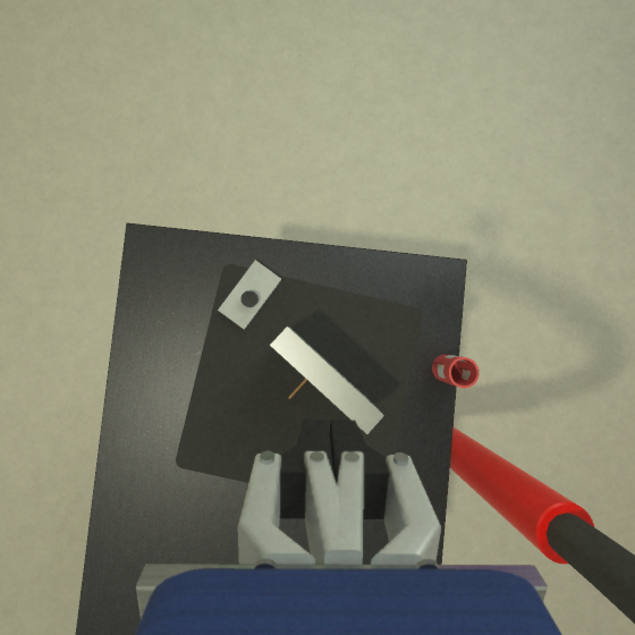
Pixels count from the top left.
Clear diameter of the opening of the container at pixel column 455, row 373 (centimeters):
4
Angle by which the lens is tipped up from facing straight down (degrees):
3
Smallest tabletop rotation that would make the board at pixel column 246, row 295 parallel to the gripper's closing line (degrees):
55
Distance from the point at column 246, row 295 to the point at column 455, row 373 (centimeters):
33
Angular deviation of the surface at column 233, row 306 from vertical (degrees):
90
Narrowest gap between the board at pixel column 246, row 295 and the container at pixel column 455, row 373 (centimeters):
26
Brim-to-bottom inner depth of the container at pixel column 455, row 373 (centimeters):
6
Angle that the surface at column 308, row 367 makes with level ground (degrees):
0
